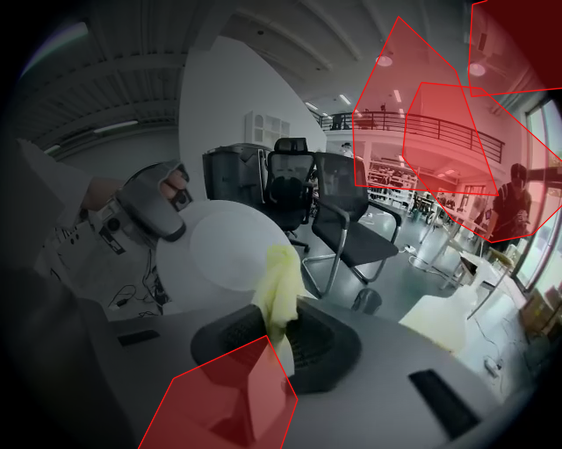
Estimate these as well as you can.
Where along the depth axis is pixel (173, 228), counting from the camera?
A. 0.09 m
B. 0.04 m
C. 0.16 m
A. 0.09 m

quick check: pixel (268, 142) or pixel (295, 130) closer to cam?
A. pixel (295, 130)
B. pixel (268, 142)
B. pixel (268, 142)

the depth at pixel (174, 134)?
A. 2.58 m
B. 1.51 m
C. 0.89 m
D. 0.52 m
A. 2.58 m

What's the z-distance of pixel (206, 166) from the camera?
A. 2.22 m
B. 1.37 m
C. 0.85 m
B. 1.37 m

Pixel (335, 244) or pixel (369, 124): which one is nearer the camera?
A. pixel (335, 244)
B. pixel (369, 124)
A. pixel (335, 244)

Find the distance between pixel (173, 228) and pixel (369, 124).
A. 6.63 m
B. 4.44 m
A. 6.63 m

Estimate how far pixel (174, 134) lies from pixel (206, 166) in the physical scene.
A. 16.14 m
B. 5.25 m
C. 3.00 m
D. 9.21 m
C. 3.00 m

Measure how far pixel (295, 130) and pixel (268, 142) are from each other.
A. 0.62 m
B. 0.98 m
B. 0.98 m

